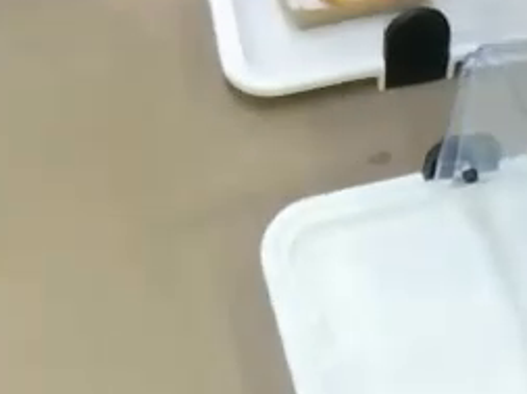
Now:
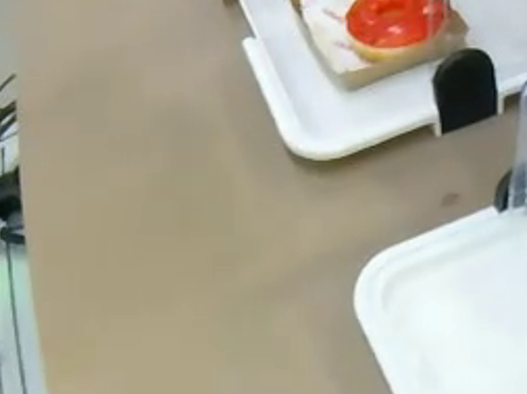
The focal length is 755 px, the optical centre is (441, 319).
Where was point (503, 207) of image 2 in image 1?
[429, 176]
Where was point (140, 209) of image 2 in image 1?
[70, 118]
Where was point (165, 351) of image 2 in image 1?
[69, 268]
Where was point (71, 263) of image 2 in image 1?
out of view
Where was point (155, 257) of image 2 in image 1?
[75, 170]
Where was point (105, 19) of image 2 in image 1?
out of view
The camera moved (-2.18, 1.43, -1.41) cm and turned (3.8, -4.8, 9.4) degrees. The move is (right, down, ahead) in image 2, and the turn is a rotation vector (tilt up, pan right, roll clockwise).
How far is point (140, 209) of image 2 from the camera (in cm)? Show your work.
In image 1: (70, 118)
Lens distortion: too large to triangulate
Depth by eye: about 61.5 cm
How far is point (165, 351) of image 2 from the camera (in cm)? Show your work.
In image 1: (69, 268)
Lens distortion: too large to triangulate
Depth by eye: about 54.9 cm
